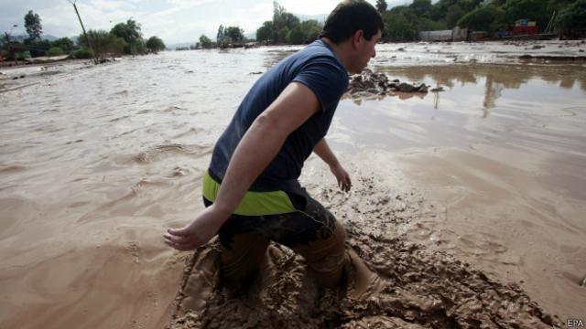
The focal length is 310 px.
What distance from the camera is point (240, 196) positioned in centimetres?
127

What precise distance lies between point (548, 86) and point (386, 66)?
985 centimetres

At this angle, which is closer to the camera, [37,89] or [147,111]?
[147,111]

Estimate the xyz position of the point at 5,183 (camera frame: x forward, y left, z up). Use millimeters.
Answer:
(3676, 3409, -223)

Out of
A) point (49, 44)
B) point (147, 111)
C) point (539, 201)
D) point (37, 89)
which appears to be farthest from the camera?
point (49, 44)

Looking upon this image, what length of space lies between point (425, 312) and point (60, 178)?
13.6 feet

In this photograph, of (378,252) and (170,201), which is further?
(170,201)

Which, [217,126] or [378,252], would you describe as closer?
[378,252]

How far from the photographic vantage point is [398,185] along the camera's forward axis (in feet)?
11.1

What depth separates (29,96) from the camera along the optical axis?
11.2 metres

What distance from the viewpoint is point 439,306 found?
5.91 ft

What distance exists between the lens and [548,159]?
3.82m

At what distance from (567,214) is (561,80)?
9.53 meters

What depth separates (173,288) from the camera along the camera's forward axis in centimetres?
208

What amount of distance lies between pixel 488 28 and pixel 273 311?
71.9 meters

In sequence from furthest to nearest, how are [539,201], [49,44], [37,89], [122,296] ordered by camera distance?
[49,44], [37,89], [539,201], [122,296]

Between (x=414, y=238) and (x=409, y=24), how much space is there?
8142 cm

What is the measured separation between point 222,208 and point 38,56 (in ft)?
246

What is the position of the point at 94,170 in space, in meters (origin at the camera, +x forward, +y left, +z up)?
(3.98, 2.55, -0.08)

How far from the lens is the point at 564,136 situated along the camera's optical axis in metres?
4.60

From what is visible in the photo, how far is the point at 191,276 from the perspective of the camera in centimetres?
212

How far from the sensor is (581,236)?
2.45m

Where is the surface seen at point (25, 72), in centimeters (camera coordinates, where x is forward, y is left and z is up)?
(2525, 2185, 751)
